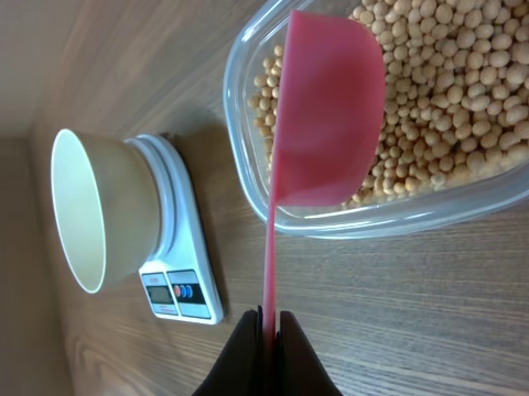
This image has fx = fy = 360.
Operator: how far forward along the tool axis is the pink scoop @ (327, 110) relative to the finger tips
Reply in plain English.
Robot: Measured along the approach axis, the fingertips are short of the pink scoop @ (327, 110) by 3.7 centimetres.
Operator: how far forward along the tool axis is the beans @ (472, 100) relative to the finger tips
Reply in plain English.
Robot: Measured along the approach axis, the fingertips are short of the beans @ (472, 100) by 7.2 centimetres.
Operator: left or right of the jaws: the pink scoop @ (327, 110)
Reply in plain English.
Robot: The lateral correction needed for the pink scoop @ (327, 110) is to the right.
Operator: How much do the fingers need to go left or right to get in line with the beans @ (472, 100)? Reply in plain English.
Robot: Compared with the fingertips, the beans @ (472, 100) sits off to the side by 8.0 centimetres to the right.
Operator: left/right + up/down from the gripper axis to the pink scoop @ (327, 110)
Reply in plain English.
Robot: To line the gripper up with the pink scoop @ (327, 110) in its own frame, it should move 1.7 centimetres to the right and 5.0 centimetres up.
